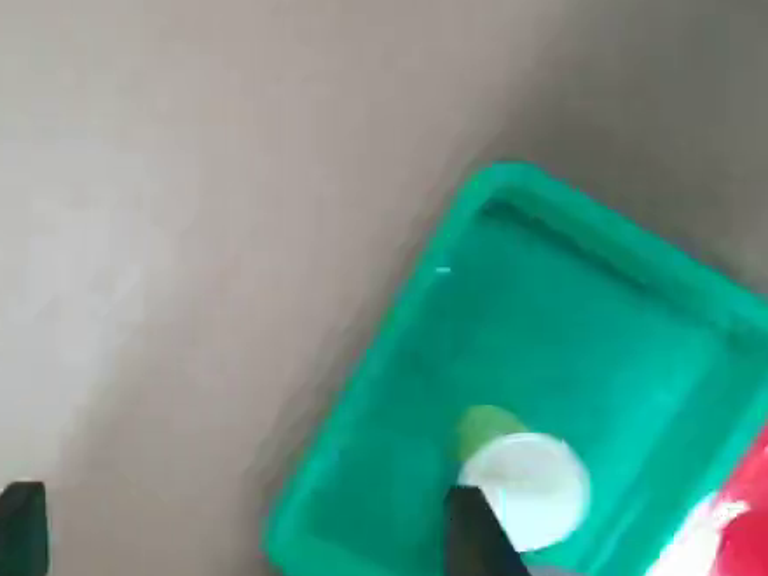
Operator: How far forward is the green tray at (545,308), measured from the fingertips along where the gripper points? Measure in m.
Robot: 0.308 m
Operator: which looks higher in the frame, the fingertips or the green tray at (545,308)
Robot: the green tray at (545,308)
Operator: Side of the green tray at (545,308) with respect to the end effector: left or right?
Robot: right
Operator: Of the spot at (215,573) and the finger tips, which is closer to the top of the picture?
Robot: the finger tips
